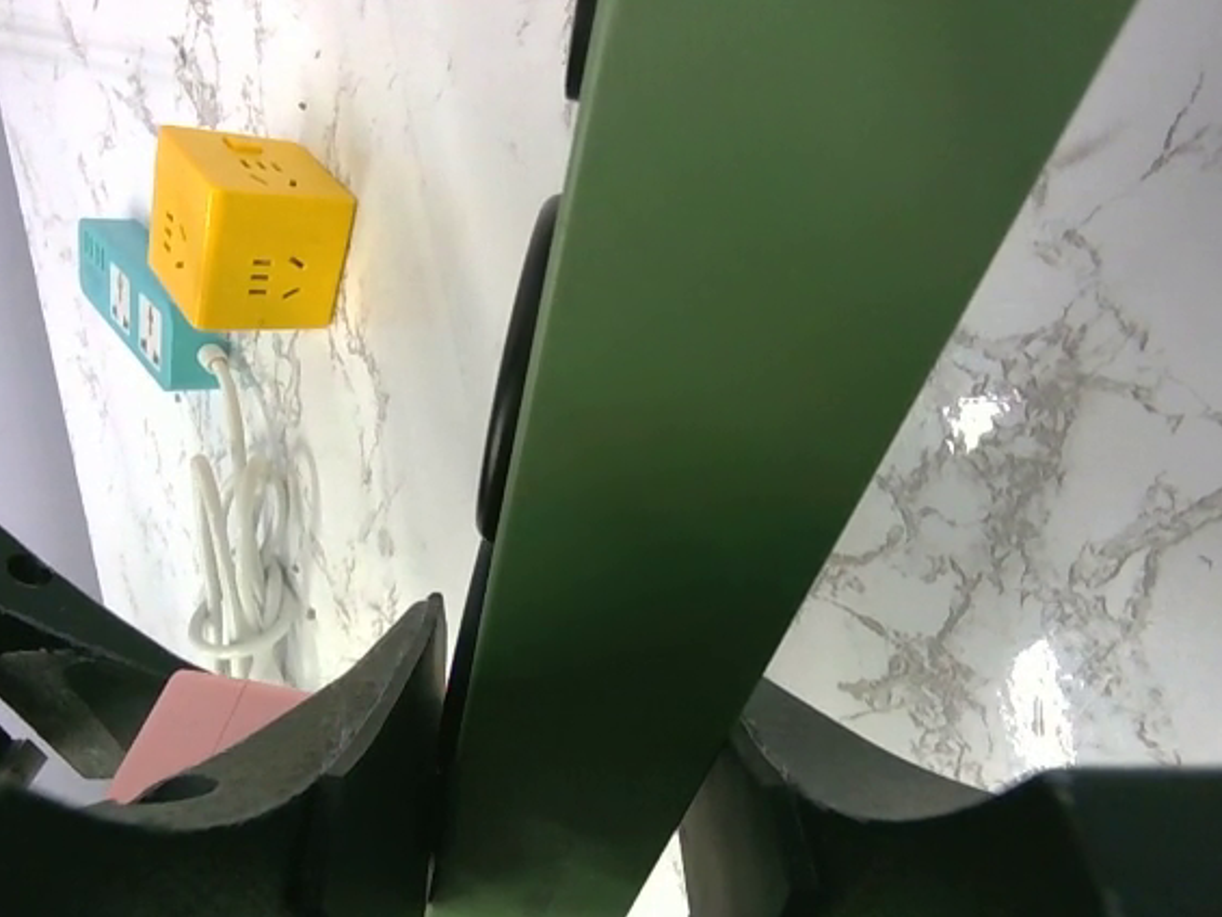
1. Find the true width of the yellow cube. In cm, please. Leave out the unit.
7.7
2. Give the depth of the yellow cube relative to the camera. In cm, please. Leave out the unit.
31.3
